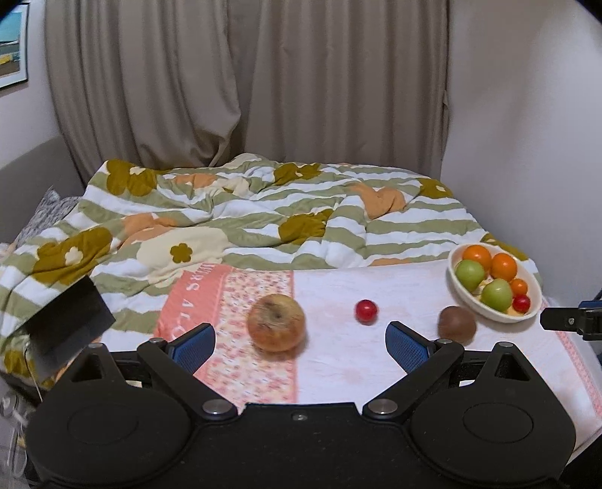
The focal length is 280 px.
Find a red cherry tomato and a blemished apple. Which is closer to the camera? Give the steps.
Red cherry tomato: pixel (366, 311), depth ~ 36.9 cm
Blemished apple: pixel (276, 323), depth ~ 31.1 cm
Comparison: 31.1 < 36.9
Closer to the camera: blemished apple
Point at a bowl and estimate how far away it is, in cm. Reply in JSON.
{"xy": [489, 310], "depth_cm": 34.0}
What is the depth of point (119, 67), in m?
0.928
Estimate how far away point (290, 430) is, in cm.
5.5
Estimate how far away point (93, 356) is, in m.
0.077
